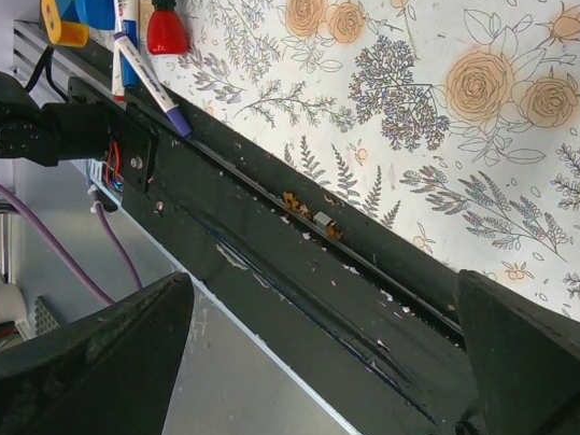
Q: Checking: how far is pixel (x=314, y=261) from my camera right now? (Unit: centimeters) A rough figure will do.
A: 37 centimeters
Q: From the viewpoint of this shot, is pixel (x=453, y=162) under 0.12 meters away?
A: No
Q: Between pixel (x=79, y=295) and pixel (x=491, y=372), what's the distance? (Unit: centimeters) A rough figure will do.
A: 71 centimeters
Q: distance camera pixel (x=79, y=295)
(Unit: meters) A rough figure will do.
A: 0.72 meters
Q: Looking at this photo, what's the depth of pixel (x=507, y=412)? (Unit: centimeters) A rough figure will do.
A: 10 centimeters
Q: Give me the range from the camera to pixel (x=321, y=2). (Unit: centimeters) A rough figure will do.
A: 33 centimeters
